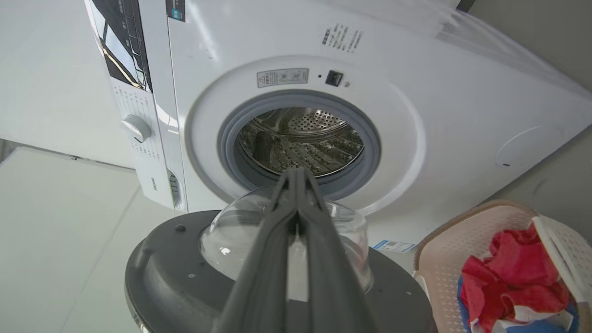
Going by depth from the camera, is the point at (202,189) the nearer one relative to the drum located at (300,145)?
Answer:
Yes
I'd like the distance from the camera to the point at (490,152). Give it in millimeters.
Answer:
441 millimeters
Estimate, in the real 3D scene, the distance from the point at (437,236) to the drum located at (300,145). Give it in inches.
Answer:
20.9 inches
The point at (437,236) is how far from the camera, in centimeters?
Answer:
53.9 centimeters
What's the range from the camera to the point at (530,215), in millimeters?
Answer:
356 millimeters
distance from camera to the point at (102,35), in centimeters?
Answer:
33.9 centimeters
